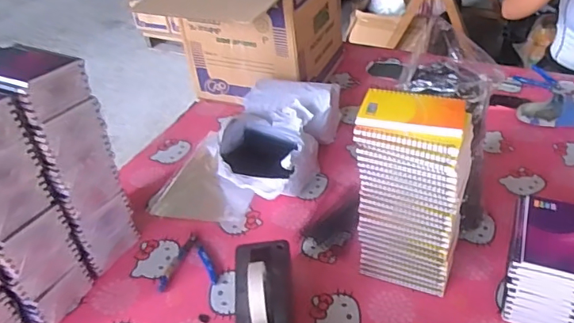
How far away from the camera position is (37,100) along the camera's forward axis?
25.77 inches

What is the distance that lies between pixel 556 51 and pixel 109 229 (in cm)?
127.4

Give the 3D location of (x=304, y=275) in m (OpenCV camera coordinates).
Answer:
(0.032, 0.179, 0.772)

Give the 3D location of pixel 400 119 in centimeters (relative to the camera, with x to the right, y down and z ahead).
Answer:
(14.2, -5.3, 58.0)

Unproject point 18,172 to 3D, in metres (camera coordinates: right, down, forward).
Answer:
(-0.331, 0.011, 0.662)

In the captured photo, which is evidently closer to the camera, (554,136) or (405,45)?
(554,136)

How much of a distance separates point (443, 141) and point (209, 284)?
0.438m

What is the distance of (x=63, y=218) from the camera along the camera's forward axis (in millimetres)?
738

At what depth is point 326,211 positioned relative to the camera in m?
0.887

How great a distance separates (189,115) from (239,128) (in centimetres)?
25.1

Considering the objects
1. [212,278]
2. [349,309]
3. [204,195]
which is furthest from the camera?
[204,195]

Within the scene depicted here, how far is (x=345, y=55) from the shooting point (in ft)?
4.320

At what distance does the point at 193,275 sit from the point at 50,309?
196 mm

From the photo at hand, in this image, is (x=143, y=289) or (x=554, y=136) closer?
(x=143, y=289)

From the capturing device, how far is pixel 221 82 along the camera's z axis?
1199mm

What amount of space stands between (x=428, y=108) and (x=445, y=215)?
14.2cm

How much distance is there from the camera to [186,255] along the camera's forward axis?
2.752 feet

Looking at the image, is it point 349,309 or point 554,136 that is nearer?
point 349,309

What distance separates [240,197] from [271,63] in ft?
1.076

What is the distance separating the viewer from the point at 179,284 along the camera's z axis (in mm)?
797

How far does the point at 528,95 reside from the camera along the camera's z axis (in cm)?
111.9

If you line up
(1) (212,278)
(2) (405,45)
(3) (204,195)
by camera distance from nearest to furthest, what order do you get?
(1) (212,278), (3) (204,195), (2) (405,45)

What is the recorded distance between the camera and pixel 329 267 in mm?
785
